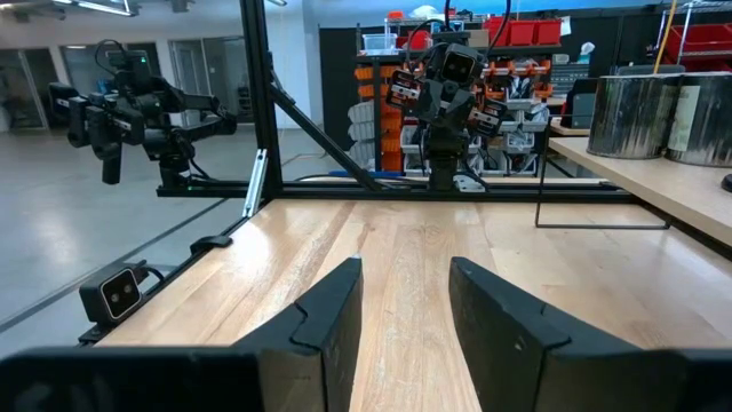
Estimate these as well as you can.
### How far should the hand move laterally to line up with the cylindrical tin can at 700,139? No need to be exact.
That's 32cm right.

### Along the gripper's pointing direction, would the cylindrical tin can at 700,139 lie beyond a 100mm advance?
yes

